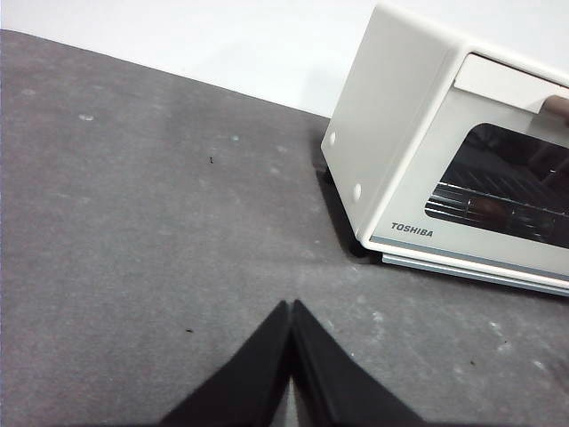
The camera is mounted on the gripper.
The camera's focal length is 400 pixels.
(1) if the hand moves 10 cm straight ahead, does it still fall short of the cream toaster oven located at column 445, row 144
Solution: yes
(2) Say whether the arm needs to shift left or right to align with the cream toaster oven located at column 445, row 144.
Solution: right
